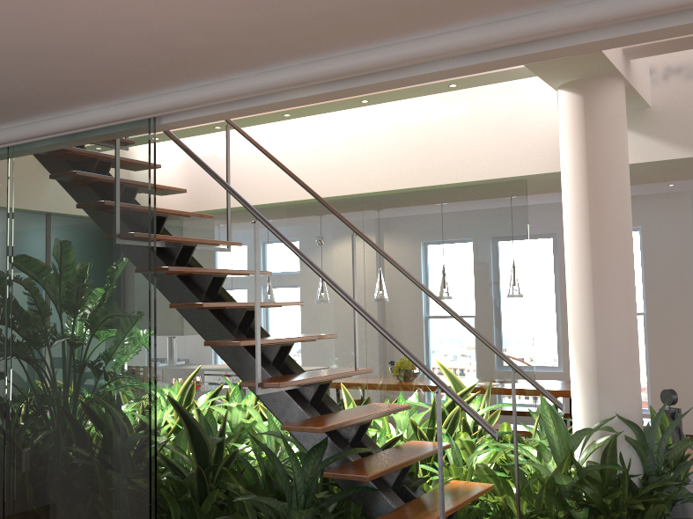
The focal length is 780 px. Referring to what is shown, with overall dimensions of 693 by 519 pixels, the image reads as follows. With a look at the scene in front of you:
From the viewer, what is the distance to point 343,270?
561 centimetres

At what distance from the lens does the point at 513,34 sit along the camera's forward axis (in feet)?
7.65

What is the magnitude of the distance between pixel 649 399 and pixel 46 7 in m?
8.28

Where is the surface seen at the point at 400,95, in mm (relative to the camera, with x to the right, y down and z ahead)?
(313, -957, 4526)

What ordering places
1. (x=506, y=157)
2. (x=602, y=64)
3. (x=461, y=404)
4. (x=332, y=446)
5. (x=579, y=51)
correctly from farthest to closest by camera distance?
(x=506, y=157) > (x=602, y=64) > (x=332, y=446) > (x=461, y=404) > (x=579, y=51)

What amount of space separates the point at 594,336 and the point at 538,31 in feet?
6.17

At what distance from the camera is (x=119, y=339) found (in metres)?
3.27

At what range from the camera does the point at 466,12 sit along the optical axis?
231cm

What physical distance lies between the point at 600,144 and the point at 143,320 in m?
2.28

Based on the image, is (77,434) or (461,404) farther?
(77,434)

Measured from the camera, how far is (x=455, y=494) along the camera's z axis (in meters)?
3.28

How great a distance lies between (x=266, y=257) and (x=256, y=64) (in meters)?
3.31

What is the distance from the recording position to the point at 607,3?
7.16 feet

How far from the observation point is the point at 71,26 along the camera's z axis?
7.71 feet

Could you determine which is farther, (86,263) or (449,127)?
(449,127)

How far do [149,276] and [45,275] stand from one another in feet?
2.11

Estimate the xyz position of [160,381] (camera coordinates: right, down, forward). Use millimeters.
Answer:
(-1536, 1007, 6483)

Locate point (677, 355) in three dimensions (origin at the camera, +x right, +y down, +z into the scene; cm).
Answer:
(369, 107, 871)

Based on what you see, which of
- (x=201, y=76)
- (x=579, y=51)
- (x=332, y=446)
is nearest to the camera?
(x=579, y=51)

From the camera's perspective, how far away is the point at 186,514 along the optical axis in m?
3.57

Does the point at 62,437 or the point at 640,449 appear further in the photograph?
the point at 640,449

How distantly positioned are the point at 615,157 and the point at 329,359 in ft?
8.68

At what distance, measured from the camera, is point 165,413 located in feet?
16.8
